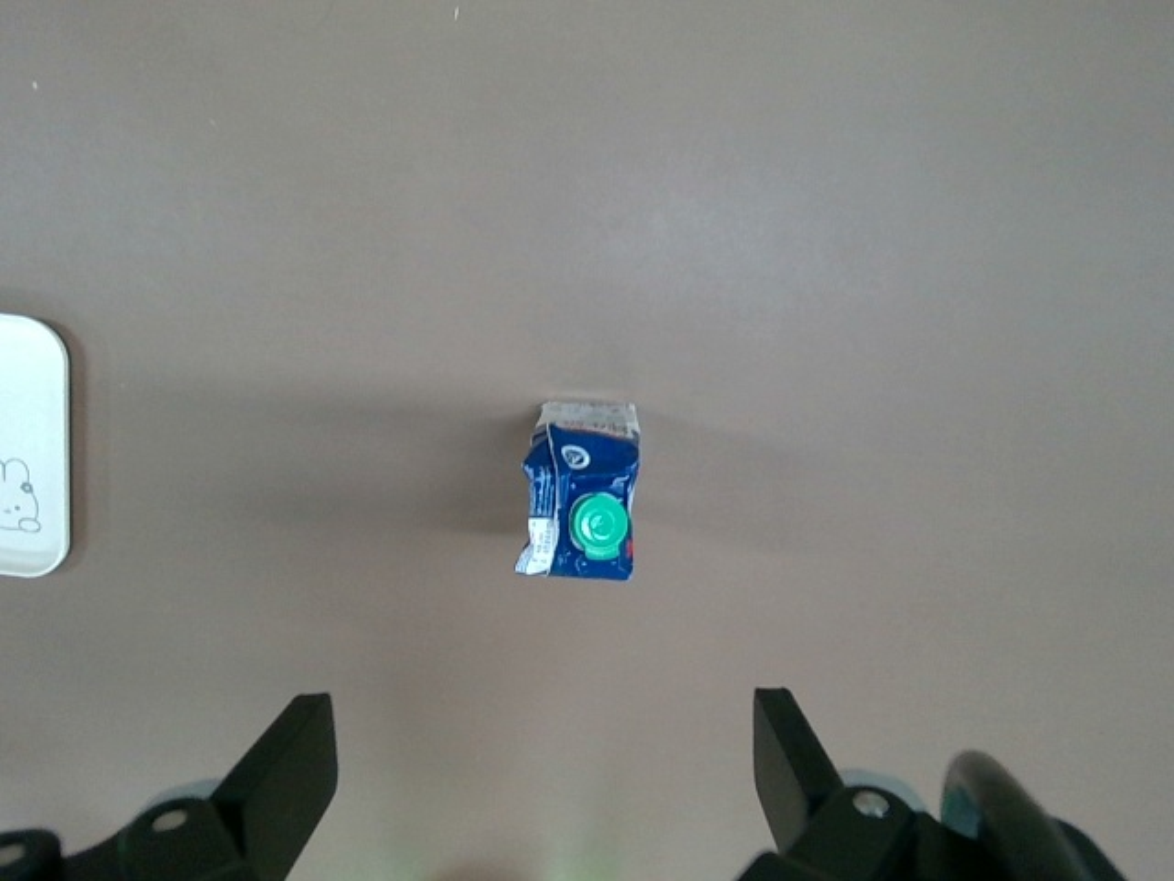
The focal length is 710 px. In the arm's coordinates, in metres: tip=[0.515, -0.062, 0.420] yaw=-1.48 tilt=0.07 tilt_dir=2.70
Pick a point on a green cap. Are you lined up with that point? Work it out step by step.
Green cap: pixel (597, 514)
Going straight down, the gripper lands at: (581, 478)
Gap right in the picture ≈ 0.008 m
Gap up in the picture ≈ -0.019 m
Picture right, in the arm's axes = (cos(yaw), sin(yaw)) = (cos(-1.48), sin(-1.48)) = (0.091, -0.996)
Picture up, in the arm's axes = (-sin(yaw), cos(yaw)) = (0.996, 0.091)
Move = gap right × picture right + gap up × picture up = 0.008 × (0.091, -0.996) + (-0.019) × (0.996, 0.091) = (-0.018, -0.010) m
Goal = tip + move = (0.515, -0.062) + (-0.018, -0.010) = (0.497, -0.072) m
Distance to move = √((-0.018)² + (-0.010)²) = 0.021 m
Lined up (within 0.02 m)? 0.021 ≥ 0.02, so no
